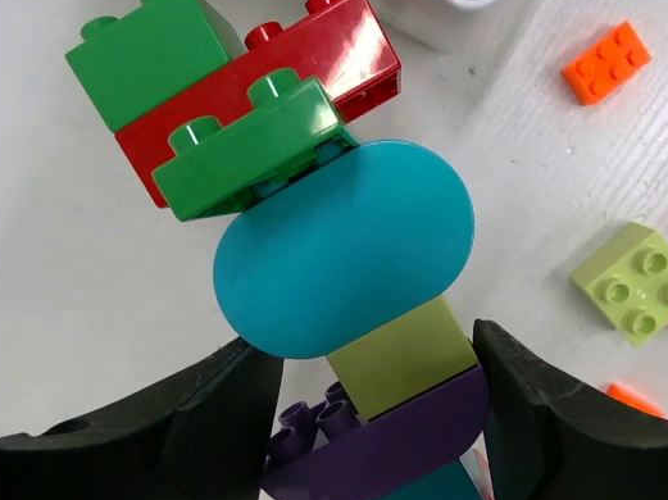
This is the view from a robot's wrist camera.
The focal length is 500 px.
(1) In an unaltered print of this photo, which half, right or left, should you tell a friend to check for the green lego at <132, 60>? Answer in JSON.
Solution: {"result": "left"}
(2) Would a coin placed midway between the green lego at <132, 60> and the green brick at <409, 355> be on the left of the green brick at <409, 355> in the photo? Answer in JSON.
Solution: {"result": "yes"}
